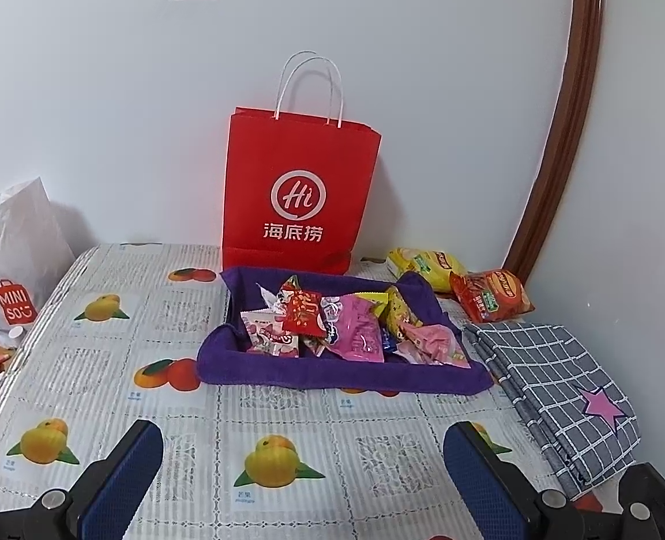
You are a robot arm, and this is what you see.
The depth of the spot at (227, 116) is 22 inches.
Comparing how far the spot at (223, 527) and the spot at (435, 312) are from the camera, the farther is the spot at (435, 312).
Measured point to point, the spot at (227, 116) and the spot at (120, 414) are 20 inches apart.
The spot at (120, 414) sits 12 inches from the camera.
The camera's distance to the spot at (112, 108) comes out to 20 inches.
